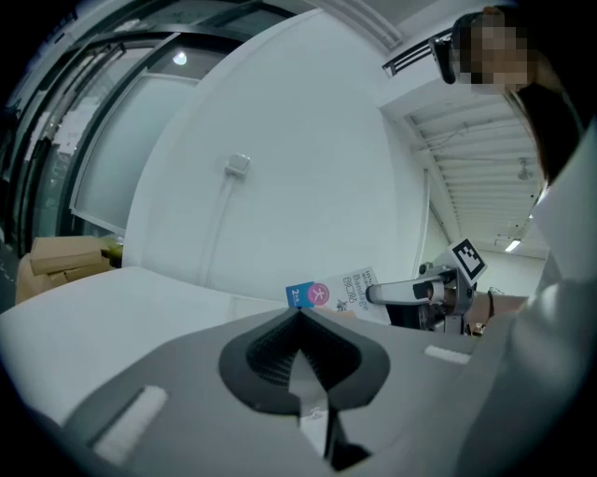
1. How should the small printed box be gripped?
Gently by its sides, without crushing it
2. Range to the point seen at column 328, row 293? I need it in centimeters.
19.3
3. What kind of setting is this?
An indoor room with white walls
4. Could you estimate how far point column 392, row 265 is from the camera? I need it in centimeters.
109.3
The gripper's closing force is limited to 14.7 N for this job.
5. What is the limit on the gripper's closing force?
14.7 N
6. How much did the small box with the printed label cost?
Can't tell from the photo
